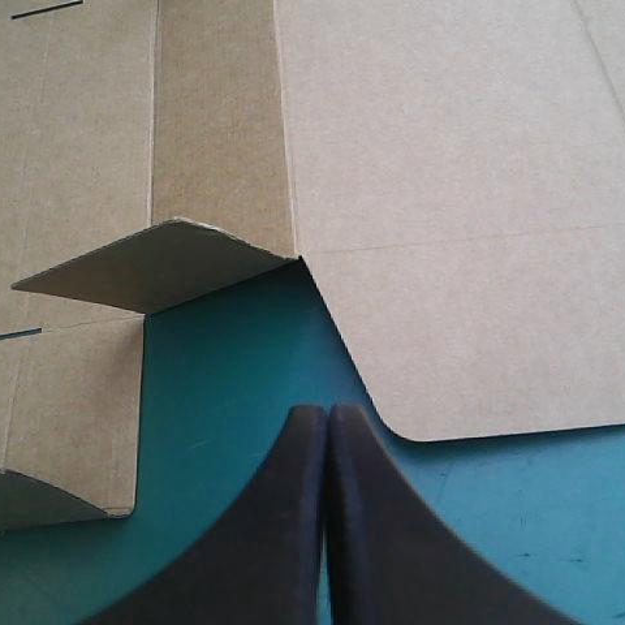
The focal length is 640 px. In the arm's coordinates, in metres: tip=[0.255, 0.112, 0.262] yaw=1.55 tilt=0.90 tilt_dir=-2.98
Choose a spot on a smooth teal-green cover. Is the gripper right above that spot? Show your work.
Smooth teal-green cover: at (611, 520)
Going straight down, the gripper lands at: (407, 563)
Error right in the image ≈ 0.085 m
Error up in the image ≈ 0.017 m
Image right, in the arm's axes = (cos(yaw), sin(yaw)) = (cos(1.55), sin(1.55)) = (0.021, 1.000)
Image up, in the arm's axes = (-sin(yaw), cos(yaw)) = (-1.000, 0.021)
Move = error right * image right + error up * image up = 0.085 * (0.021, 1.000) + 0.017 * (-1.000, 0.021) = (-0.015, 0.085) m
New position = tip + move = (0.255, 0.112) + (-0.015, 0.085) = (0.240, 0.197) m
Distance to move = sqrt((-0.015)^2 + 0.085^2) = 0.086 m
Lined up (within 0.02 m)? 0.086 >= 0.02, so no
